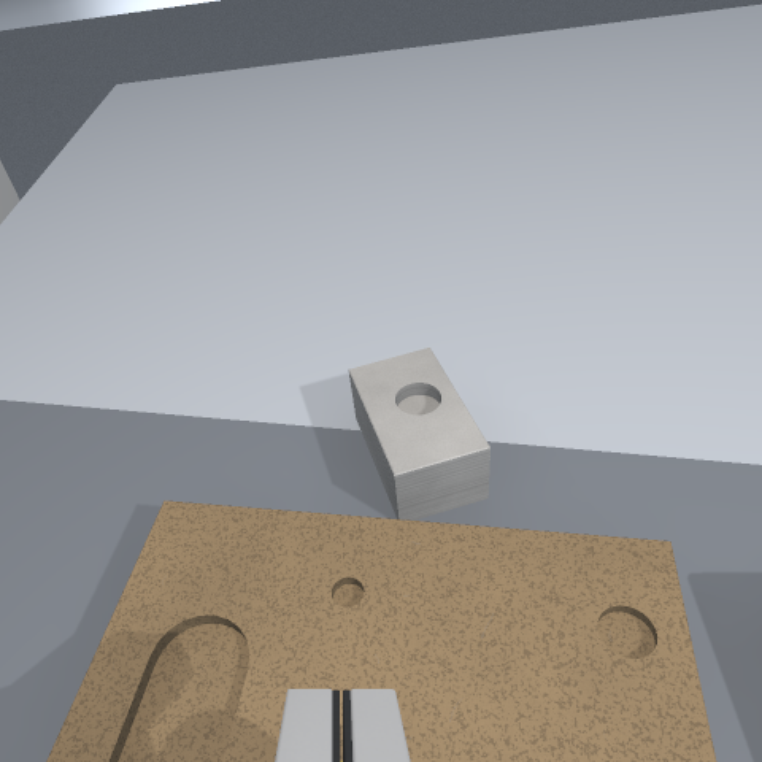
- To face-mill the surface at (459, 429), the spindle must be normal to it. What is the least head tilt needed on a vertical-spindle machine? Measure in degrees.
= 0
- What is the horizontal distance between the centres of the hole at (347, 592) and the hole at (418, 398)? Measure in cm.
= 9.2
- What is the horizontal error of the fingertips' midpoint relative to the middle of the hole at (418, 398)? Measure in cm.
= 15.9
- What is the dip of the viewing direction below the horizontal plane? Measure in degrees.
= 43
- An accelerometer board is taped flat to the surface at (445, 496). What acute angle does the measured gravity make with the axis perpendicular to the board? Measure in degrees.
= 90
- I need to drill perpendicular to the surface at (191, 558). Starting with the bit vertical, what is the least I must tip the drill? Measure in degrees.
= 0
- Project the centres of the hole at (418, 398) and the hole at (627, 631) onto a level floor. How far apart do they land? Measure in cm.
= 12.0
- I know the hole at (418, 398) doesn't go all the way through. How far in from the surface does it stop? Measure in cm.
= 0.8
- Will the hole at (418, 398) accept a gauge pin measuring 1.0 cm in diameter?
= Yes
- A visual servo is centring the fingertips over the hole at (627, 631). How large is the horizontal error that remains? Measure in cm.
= 9.7
